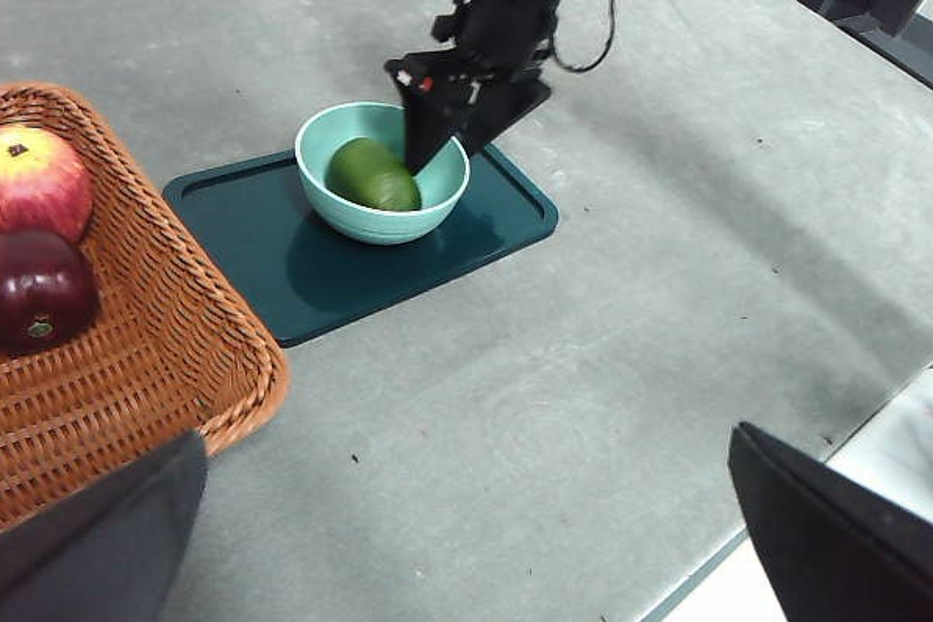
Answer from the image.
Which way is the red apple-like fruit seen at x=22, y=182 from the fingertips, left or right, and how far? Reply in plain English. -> I need to move sideways to line up with the red apple-like fruit seen at x=22, y=182, and the move is 9.6 in to the left.
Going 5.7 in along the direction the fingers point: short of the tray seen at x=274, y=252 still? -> Yep
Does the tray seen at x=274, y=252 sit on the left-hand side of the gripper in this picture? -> Yep
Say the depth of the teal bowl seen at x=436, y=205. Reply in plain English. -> Measured from the camera, the teal bowl seen at x=436, y=205 is 18.8 in away.
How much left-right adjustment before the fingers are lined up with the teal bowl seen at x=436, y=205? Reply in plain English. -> Laterally, the teal bowl seen at x=436, y=205 lies away from the gripper tips by 1.0 in to the left.
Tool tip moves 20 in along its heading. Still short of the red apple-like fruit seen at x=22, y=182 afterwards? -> Nope
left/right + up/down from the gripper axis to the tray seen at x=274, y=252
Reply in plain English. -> In the gripper's frame, pointing the fingers straight at the tray seen at x=274, y=252 calls for a shift of 5.3 in to the left and 3.3 in down.
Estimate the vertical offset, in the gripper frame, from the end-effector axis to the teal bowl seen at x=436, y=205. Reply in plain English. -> The gripper's vertical error to the teal bowl seen at x=436, y=205, expressed in its own frame, is 2.0 in down.
